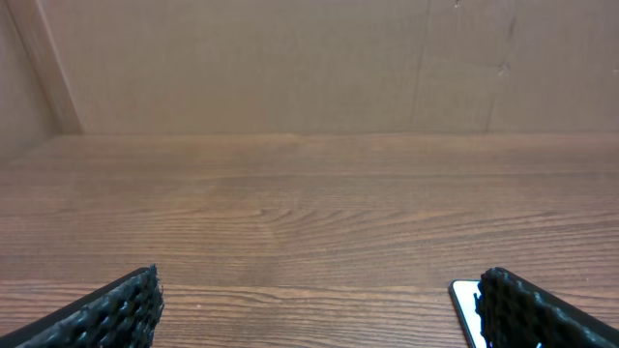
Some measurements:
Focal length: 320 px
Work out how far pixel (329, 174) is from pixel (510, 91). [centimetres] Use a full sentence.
Taking depth into account, pixel (329, 174) and pixel (510, 91) are 38.0 centimeters apart.
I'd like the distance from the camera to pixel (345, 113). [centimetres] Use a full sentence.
The z-distance from the camera to pixel (345, 113) is 60.0 centimeters.
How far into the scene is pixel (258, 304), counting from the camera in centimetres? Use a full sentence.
From the viewpoint of this photo, pixel (258, 304) is 28.2 centimeters away.
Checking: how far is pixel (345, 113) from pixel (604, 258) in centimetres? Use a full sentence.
The distance from pixel (345, 113) to pixel (604, 258) is 41.8 centimeters.
